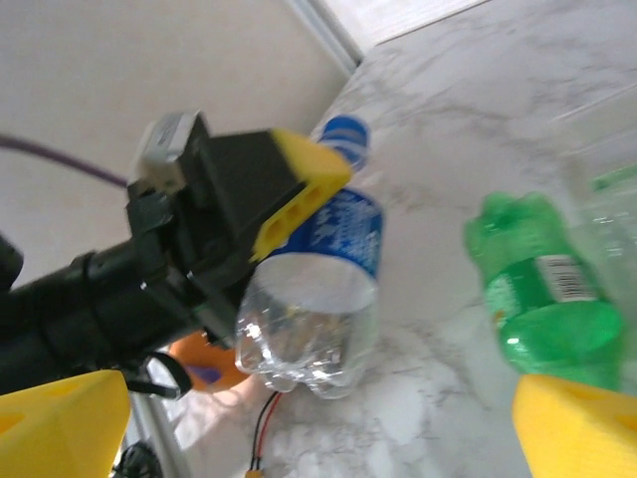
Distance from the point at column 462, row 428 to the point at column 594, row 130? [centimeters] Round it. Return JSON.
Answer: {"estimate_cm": 25}
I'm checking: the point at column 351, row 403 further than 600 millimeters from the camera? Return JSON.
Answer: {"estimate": false}
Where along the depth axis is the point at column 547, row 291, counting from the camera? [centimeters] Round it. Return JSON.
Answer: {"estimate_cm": 20}
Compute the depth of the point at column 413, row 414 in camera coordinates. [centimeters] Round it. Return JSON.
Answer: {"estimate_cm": 27}
